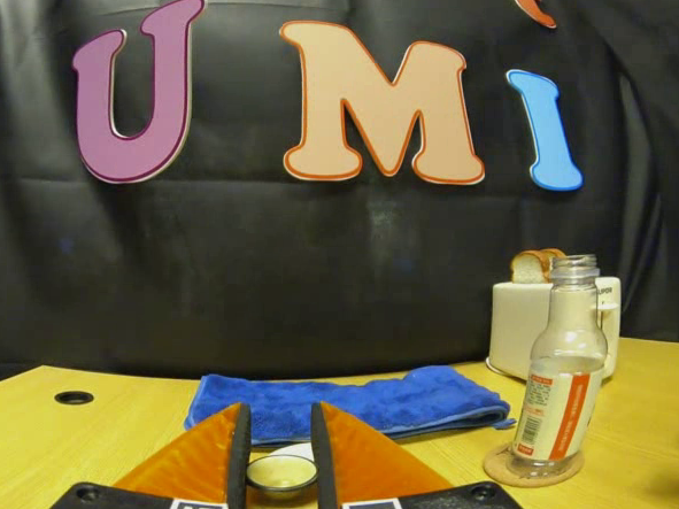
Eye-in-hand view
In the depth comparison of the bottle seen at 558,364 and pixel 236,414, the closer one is pixel 236,414.
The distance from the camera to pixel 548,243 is 23.8 inches.
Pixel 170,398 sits 16.3 inches from the camera.
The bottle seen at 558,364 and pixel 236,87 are 21.8 inches apart.
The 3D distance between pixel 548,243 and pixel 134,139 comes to 28.0 inches.
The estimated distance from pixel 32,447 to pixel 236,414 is 10.7 inches.
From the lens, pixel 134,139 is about 16.9 inches away.
